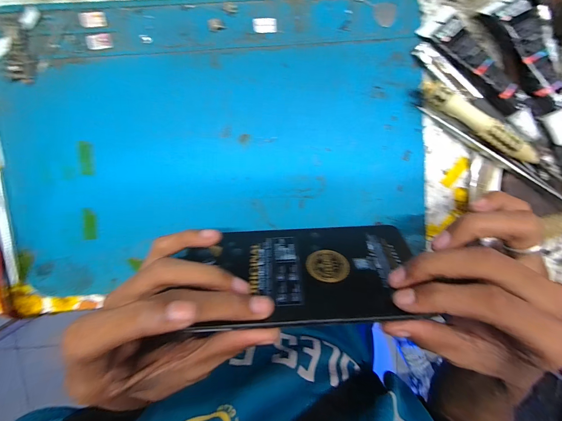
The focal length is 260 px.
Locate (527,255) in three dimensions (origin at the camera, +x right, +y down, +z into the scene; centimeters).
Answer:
(13.4, 2.4, 14.4)

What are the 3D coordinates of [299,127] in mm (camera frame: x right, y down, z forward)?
(13, -60, 190)

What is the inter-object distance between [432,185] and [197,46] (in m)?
0.195

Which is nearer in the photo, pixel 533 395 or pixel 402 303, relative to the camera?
pixel 402 303

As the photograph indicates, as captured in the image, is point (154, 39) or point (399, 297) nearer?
point (399, 297)

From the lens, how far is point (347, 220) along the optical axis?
19.9 centimetres

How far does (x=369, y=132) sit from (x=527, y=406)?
67.45 inches

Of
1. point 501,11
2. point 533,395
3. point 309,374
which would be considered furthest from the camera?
point 533,395

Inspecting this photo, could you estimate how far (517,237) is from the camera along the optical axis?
13.9 cm

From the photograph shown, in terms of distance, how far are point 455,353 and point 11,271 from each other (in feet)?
0.971

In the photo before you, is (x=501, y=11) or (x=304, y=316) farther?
(x=501, y=11)

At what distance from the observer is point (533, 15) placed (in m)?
0.175

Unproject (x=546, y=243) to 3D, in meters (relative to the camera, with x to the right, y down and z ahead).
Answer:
(0.215, 0.026, 0.214)

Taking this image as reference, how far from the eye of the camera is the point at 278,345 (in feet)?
0.977

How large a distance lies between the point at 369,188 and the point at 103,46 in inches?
8.19

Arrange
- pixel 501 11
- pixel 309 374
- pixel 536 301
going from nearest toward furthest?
pixel 536 301 → pixel 501 11 → pixel 309 374

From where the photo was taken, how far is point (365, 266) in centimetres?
16.7

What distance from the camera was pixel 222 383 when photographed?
9.53 inches

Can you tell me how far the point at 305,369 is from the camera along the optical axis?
277 mm

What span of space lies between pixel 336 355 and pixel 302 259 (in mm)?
202

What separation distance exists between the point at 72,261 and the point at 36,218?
0.039 metres

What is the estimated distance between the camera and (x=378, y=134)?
19.3 cm

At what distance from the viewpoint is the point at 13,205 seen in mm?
186
